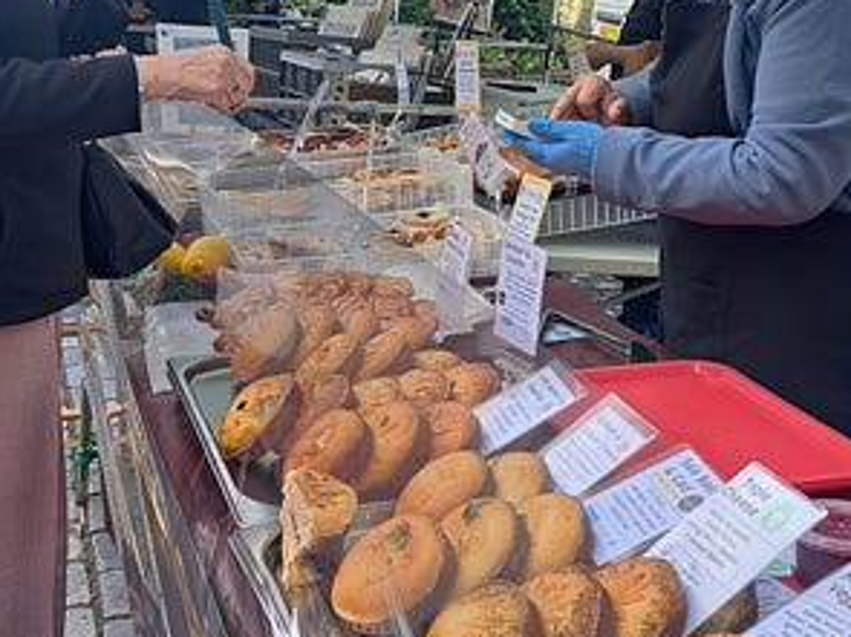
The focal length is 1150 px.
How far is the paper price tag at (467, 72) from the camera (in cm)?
343.2
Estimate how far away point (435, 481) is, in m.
1.317
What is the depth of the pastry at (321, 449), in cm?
143.3
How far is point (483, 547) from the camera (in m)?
1.174
